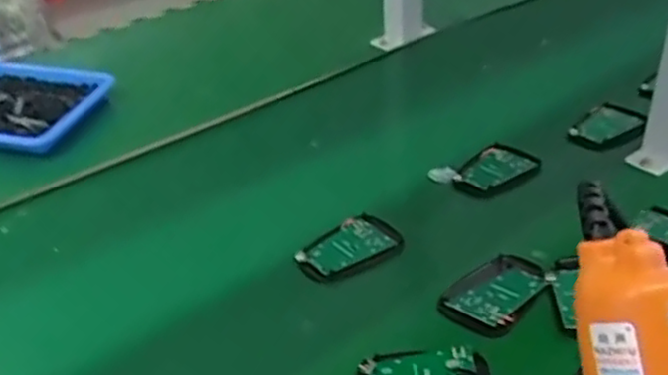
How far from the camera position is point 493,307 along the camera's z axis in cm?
57.4

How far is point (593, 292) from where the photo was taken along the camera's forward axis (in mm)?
257

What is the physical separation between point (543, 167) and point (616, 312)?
1.755 ft

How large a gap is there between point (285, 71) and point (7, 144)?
0.470 metres

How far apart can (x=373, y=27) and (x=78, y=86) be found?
419 mm

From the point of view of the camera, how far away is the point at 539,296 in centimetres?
58.4

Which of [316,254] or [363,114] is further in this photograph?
[363,114]

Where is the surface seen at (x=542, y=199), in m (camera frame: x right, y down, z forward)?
(0.218, 0.013, 0.749)

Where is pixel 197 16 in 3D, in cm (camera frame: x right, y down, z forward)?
(-21.8, -27.3, 113.9)

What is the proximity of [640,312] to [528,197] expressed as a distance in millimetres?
515

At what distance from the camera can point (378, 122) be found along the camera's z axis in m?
1.077

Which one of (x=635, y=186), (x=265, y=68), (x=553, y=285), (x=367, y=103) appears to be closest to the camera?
(x=553, y=285)

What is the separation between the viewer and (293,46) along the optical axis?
1091 millimetres

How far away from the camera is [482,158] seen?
78.3 centimetres

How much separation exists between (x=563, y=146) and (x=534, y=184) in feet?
0.255

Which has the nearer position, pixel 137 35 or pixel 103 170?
pixel 103 170

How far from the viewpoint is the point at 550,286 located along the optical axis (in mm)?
592

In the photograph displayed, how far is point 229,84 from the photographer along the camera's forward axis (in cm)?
124.1

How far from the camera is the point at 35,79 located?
3.172 feet

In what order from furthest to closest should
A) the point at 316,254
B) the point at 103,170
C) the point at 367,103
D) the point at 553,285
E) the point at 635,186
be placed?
the point at 367,103, the point at 103,170, the point at 635,186, the point at 316,254, the point at 553,285

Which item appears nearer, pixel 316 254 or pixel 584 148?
pixel 316 254

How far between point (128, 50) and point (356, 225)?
70.9 centimetres

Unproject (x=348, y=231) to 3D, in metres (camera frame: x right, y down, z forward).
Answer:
(0.014, 0.043, 0.690)
